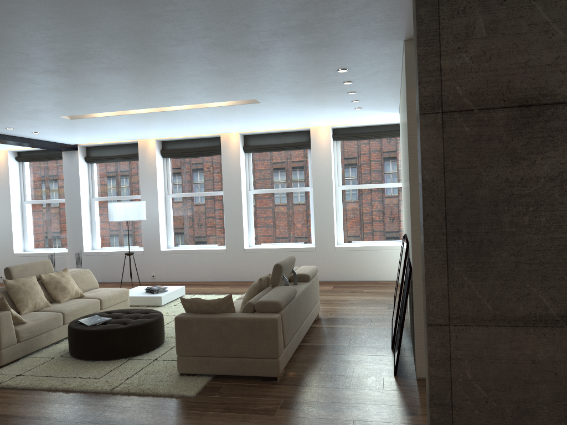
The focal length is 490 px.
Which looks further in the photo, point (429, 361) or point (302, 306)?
point (302, 306)

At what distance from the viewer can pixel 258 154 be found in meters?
10.2

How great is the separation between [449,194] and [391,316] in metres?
4.65

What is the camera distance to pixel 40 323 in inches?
223

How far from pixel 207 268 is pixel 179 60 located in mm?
6106

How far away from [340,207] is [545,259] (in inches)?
298

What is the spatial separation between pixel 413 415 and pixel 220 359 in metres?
1.80

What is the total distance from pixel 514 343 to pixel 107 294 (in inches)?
238

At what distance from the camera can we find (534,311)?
2250 millimetres

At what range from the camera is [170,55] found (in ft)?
14.6

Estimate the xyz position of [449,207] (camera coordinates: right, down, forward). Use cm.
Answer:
(78, -2, 231)

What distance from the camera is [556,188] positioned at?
2.21 metres

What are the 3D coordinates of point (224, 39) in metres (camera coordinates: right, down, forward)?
(-0.49, -1.43, 4.06)

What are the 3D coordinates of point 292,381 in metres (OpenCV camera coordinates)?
(0.08, 1.53, 4.45)

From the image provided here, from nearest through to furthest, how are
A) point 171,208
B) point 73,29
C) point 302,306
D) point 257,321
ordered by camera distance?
1. point 73,29
2. point 257,321
3. point 302,306
4. point 171,208

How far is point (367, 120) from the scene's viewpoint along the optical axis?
29.0 feet

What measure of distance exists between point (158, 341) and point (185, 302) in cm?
115

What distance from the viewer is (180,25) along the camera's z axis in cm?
371

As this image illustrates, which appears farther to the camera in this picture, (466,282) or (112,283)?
(112,283)

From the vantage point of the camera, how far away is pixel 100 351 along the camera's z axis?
17.0 feet

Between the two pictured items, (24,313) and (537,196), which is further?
(24,313)

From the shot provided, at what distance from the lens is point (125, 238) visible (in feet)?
35.7

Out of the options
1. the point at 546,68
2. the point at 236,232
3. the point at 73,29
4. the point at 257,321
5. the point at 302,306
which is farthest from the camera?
the point at 236,232
